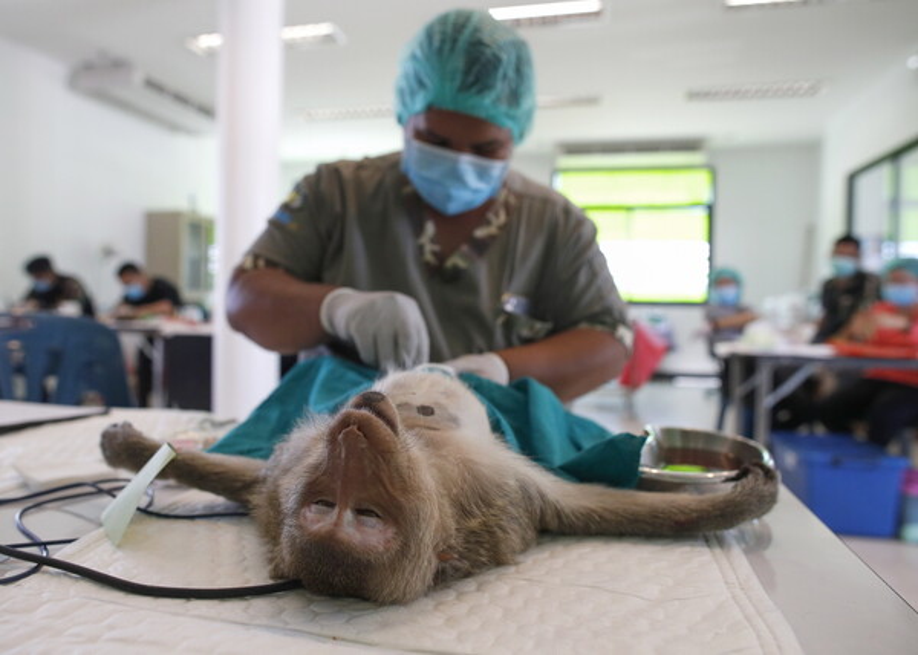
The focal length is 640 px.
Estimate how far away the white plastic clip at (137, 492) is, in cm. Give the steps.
Edge pixels: (167, 443), (106, 537)
Actual span ≈ 12.0 cm
Span in pixels = √((167 - 106)² + (537 - 443)²) = 112 px
Distance = focal length × actual span / span in pixels = 640 × 12.0 / 112 = 68.6 cm
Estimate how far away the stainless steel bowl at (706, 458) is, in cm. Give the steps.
Edge pixels: (640, 460), (774, 460)
Actual span ≈ 20.7 cm
Span in pixels = 774 - 640 = 134 px
Distance = focal length × actual span / span in pixels = 640 × 20.7 / 134 = 98.9 cm
